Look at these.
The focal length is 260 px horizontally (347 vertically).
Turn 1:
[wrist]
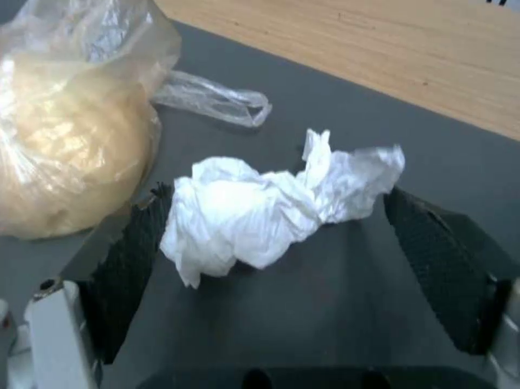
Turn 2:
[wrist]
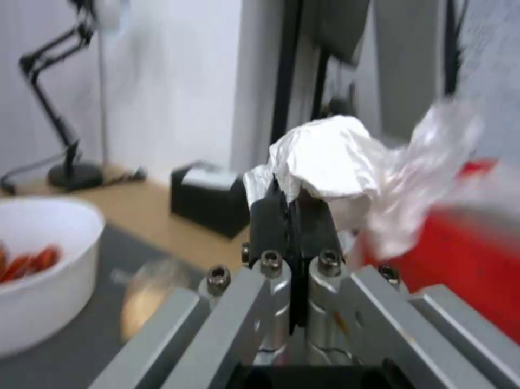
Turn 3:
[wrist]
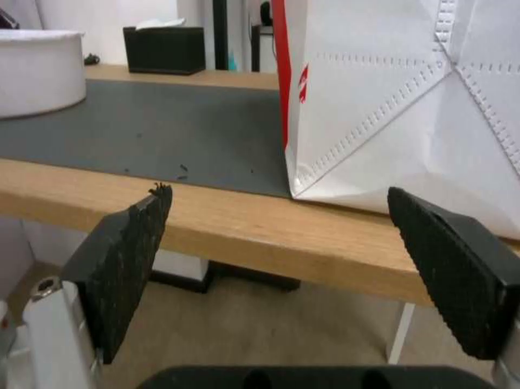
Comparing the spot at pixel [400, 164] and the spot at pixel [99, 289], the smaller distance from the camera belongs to the spot at pixel [99, 289].
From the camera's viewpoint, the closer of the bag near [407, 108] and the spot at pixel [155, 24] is the bag near [407, 108].
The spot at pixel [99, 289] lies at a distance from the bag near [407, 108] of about 22.4 cm.
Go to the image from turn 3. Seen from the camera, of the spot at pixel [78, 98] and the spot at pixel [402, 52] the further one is the spot at pixel [78, 98].
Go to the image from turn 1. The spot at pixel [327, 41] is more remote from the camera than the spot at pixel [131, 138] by 11.4 cm.
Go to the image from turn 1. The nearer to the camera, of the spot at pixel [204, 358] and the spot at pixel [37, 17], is the spot at pixel [204, 358].
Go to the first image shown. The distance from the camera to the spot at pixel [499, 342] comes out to 7.2 cm.
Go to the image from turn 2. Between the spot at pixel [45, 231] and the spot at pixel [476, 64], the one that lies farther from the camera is the spot at pixel [476, 64].
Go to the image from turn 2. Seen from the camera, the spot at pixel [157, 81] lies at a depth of 84.1 cm.
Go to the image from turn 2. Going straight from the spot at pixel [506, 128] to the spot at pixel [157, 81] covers 250.9 cm.
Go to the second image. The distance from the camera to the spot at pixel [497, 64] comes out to 195.4 cm.
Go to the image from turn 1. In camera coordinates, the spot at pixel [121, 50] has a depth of 13.5 cm.
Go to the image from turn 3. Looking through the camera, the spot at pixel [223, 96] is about 58.6 cm away.
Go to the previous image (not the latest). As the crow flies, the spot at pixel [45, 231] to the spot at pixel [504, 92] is 275.6 cm.
